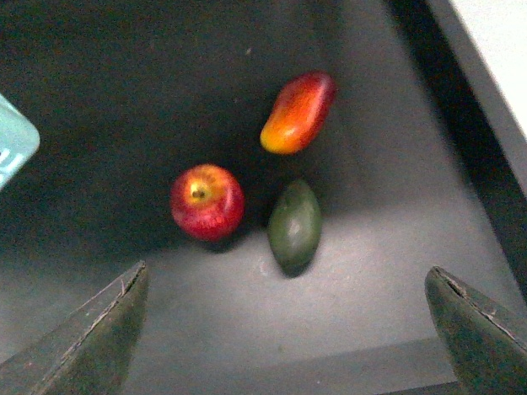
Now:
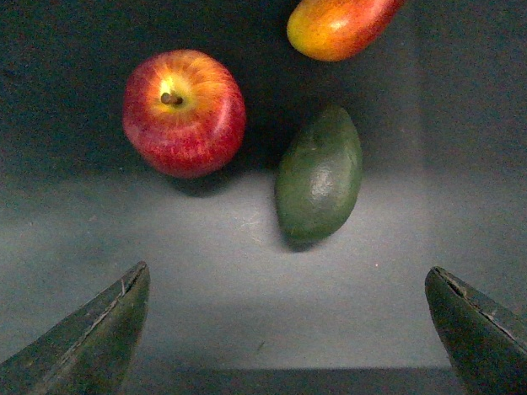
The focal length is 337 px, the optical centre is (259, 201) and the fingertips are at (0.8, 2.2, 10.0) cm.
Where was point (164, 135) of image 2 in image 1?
[197, 215]
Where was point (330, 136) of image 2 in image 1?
[294, 198]
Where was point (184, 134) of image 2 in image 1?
[208, 212]
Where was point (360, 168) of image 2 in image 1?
[318, 213]
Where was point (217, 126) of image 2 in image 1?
[226, 204]
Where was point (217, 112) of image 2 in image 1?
[225, 196]
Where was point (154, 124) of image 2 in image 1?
[190, 210]
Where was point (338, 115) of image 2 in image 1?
[298, 184]
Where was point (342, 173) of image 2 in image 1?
[305, 218]
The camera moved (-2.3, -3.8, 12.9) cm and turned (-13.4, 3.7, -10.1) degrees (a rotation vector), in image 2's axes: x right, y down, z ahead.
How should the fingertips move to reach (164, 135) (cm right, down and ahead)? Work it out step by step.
Same point in image 1: (197, 215)
Lens distortion: small
Corrected for the turn = (197, 215) rotated by (13.4, -3.7, 10.1) degrees = (178, 122)
Parallax in x = 178 − 164 = 14 px
Pixels from centre = 178 − 259 = -81 px
Depth = (focal length × move right − pixels from centre × move ahead) ÷ parallax = (337 × (-2.3) − (-81) × 12.9) ÷ 14 = (-775.1 − (-1044.9)) ÷ 14 = 269.8 ÷ 14 = 19.3 cm
Right of the camera = (x − centre x) × depth ÷ focal length = (164 − 259) × 19.3 ÷ 337 = -5.4 cm
Down from the camera = (y − centre y) × depth ÷ focal length = (135 − 201) × 19.3 ÷ 337 = -3.8 cm
From the fingertips = (right, down, depth) − fingertips = (-5.4, -3.8, 19.3) − (0.8, 2.2, 10.0) = (-6.2, -6.0, 9.3) cm
Between the fingers? no
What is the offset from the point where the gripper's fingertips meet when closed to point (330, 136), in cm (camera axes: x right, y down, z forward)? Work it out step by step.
Same point in image 1: (294, 198)
Lens distortion: small
Corrected for the turn = (294, 198) rotated by (13.4, -3.7, 10.1) degrees = (280, 123)
Parallax in x = 280 − 330 = -50 px
Pixels from centre = 280 − 259 = 21 px
Depth = (focal length × move right − pixels from centre × move ahead) ÷ parallax = (337 × (-2.3) − 21 × 12.9) ÷ (-50) = (-775.1 − 270.9) ÷ (-50) = -1046 ÷ (-50) = 20.9 cm
Right of the camera = (x − centre x) × depth ÷ focal length = (330 − 259) × 20.9 ÷ 337 = 4.4 cm
Down from the camera = (y − centre y) × depth ÷ focal length = (136 − 201) × 20.9 ÷ 337 = -4.0 cm
From the fingertips = (right, down, depth) − fingertips = (4.4, -4.0, 20.9) − (0.8, 2.2, 10.0) = (3.6, -6.2, 10.9) cm
Between the fingers? no
